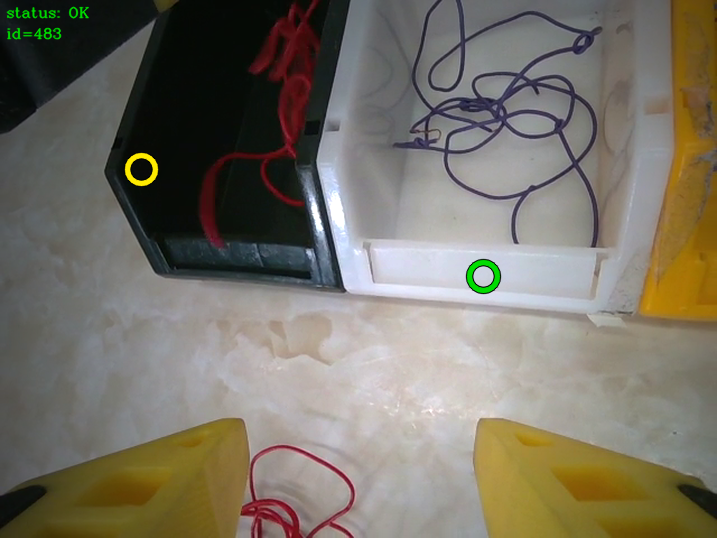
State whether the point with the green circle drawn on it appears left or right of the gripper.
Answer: right
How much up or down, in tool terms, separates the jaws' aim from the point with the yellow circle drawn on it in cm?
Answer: up by 2.1
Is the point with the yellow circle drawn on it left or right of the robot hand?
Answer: left
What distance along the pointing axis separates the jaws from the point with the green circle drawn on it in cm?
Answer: 9.1
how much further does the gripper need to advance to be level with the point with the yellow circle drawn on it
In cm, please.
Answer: 16.4
